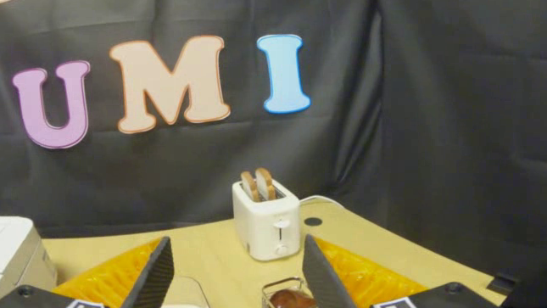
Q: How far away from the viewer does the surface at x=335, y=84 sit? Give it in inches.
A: 36.5 in
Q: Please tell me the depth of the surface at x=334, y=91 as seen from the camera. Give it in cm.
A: 92.6 cm
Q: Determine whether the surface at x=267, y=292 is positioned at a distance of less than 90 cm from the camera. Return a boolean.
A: True
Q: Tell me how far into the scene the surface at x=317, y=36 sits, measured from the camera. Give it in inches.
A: 35.7 in
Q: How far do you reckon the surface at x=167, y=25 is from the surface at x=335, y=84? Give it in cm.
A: 61.4 cm
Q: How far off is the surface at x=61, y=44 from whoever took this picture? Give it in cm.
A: 53.9 cm
